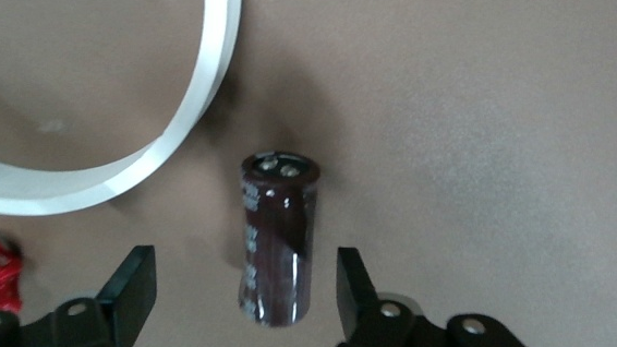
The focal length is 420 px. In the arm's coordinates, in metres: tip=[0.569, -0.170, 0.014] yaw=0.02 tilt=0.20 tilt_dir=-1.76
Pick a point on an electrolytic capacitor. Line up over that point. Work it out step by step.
Electrolytic capacitor: pixel (278, 237)
Where the gripper would land: (245, 279)
Gap right in the picture ≈ 0.013 m
Gap up in the picture ≈ 0.024 m
Picture right, in the arm's axes = (cos(yaw), sin(yaw)) = (cos(0.02), sin(0.02)) = (1.000, 0.020)
Picture up, in the arm's axes = (-sin(yaw), cos(yaw)) = (-0.020, 1.000)
Move = gap right * picture right + gap up * picture up = 0.013 * (1.000, 0.020) + 0.024 * (-0.020, 1.000) = (0.013, 0.024) m
Target = tip + move = (0.569, -0.170) + (0.013, 0.024) = (0.582, -0.146) m
Length of the move = sqrt(0.013^2 + 0.024^2) = 0.027 m
Lined up to begin with (within 0.02 m)? 0.027 >= 0.02, so no
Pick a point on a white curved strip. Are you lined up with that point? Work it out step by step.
White curved strip: pixel (193, 94)
Where the gripper would land: (245, 279)
Gap right in the picture ≈ -0.015 m
Gap up in the picture ≈ 0.074 m
Picture right, in the arm's axes = (cos(yaw), sin(yaw)) = (cos(0.02), sin(0.02)) = (1.000, 0.020)
Picture up, in the arm's axes = (-sin(yaw), cos(yaw)) = (-0.020, 1.000)
Move = gap right * picture right + gap up * picture up = -0.015 * (1.000, 0.020) + 0.074 * (-0.020, 1.000) = (-0.016, 0.074) m
Target = tip + move = (0.569, -0.170) + (-0.016, 0.074) = (0.553, -0.096) m
Length of the move = sqrt((-0.016)^2 + 0.074^2) = 0.076 m
Lined up (within 0.02 m)? 0.076 >= 0.02, so no
